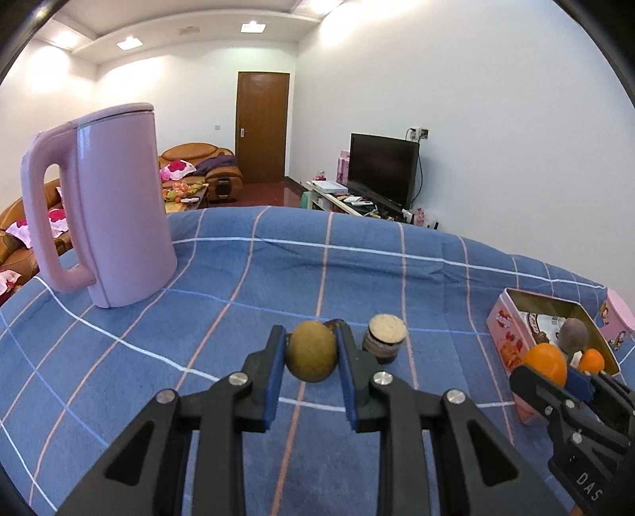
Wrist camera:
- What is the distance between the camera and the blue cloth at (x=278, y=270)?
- Around 27.6 cm.
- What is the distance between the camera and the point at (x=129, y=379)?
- Around 14.2 cm.
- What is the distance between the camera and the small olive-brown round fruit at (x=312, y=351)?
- Around 10.4 cm.
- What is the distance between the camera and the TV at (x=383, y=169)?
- Around 154.8 cm.
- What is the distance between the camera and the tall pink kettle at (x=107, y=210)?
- Around 17.1 cm.
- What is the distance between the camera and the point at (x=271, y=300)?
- Around 24.7 cm.
